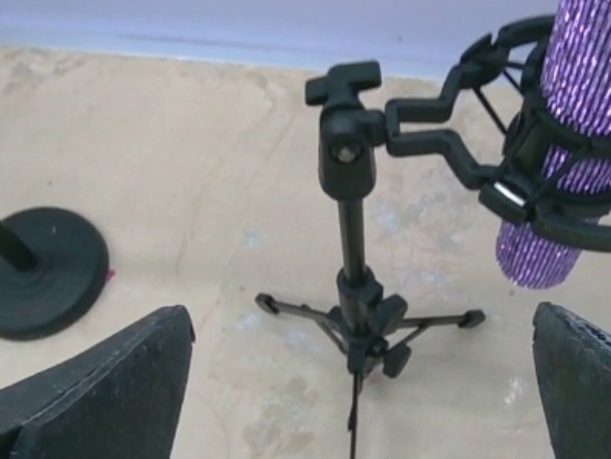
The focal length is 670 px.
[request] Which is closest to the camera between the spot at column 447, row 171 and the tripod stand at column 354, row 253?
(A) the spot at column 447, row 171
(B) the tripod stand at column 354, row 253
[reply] (B) the tripod stand at column 354, row 253
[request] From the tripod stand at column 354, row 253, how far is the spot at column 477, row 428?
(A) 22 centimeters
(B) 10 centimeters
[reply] (A) 22 centimeters
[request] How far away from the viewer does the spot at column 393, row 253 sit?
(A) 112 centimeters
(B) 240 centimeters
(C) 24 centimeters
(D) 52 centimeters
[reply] (D) 52 centimeters
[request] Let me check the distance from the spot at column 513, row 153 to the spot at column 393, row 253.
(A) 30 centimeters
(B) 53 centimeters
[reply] (A) 30 centimeters
